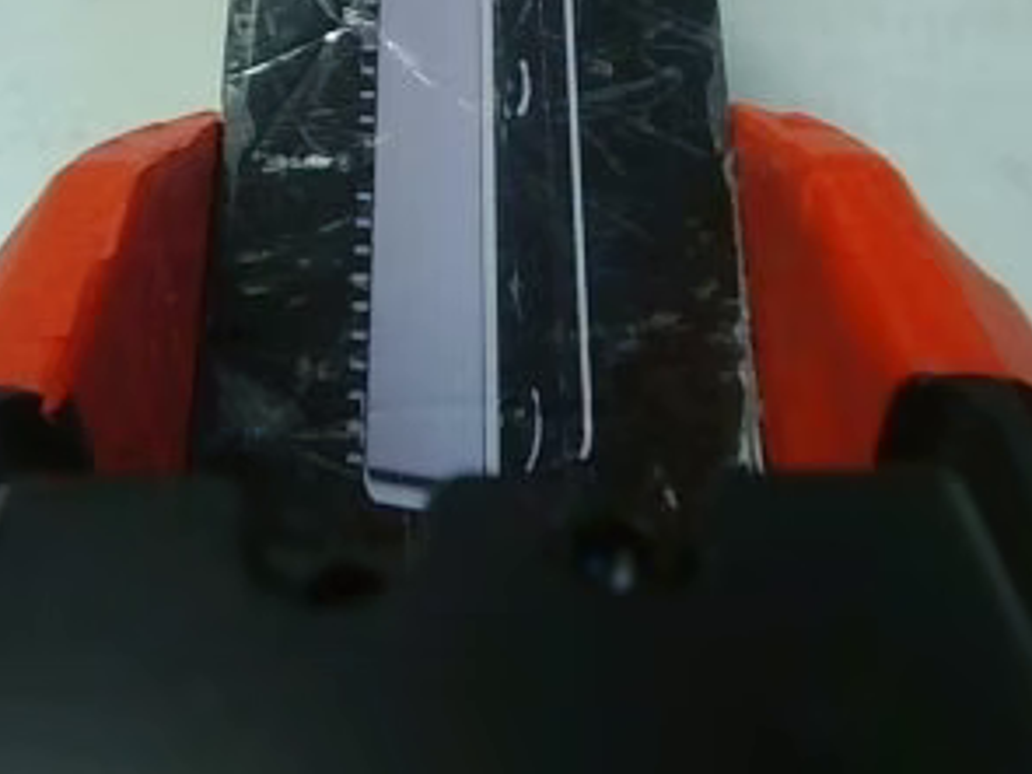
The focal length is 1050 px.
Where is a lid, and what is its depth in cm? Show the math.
Location: (470, 29)
Endpoints: (225, 98), (725, 98)
Apparent span = 725 - 225 = 500 px
Actual span ≈ 5.8 cm
Depth = focal length · actual span / apparent span = 1050 · 5.8 / 500 = 12.2 cm
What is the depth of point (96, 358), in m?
0.083
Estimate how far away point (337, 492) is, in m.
0.105
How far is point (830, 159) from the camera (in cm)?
10.4
